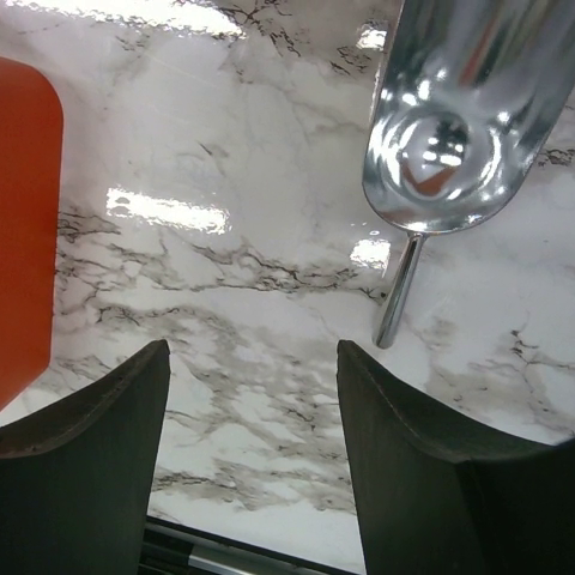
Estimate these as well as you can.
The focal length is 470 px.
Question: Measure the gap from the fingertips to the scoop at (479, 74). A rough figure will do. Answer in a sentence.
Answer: From the end effector fingertips to the scoop at (479, 74) it is 12 centimeters.

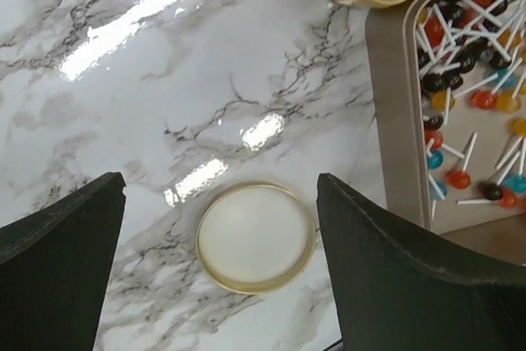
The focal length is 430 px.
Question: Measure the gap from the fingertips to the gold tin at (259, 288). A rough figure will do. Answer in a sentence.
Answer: From the end effector fingertips to the gold tin at (259, 288) it is 20 centimeters.

